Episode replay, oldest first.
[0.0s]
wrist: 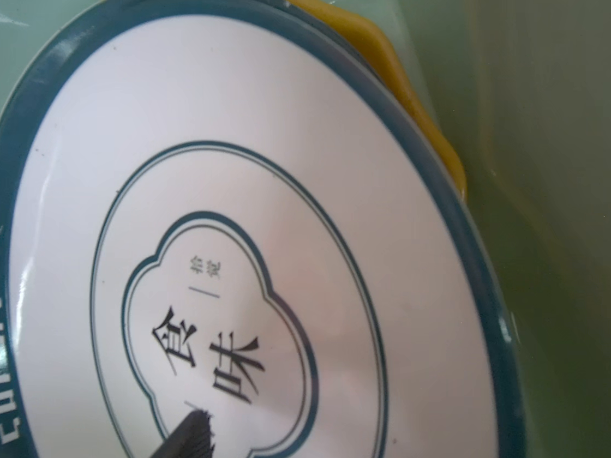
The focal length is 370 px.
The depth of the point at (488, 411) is 6.6 cm.
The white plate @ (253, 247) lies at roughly 9.8 cm from the camera.
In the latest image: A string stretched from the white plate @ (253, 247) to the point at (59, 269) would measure 8.6 cm.
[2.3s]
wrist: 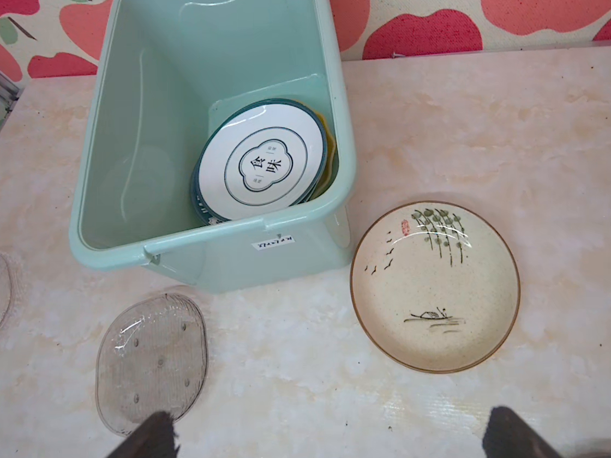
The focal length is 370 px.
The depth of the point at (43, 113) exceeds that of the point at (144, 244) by 42.2 cm.
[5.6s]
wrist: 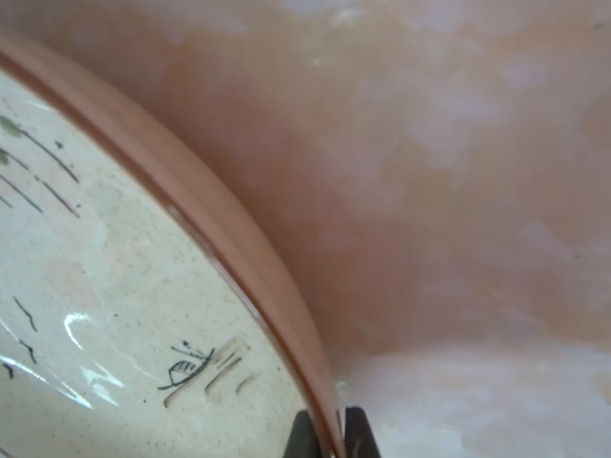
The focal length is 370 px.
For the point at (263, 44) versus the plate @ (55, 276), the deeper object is the plate @ (55, 276).
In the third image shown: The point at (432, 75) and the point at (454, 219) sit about 2.8 cm from each other.
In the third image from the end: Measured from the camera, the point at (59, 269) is 13.9 cm away.
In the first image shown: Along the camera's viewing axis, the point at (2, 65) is 19.4 cm out.
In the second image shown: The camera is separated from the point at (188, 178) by 51.3 cm.
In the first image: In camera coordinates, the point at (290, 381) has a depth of 9.7 cm.
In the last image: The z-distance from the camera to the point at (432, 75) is 6.4 cm.
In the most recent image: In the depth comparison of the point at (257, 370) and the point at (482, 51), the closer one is the point at (482, 51).
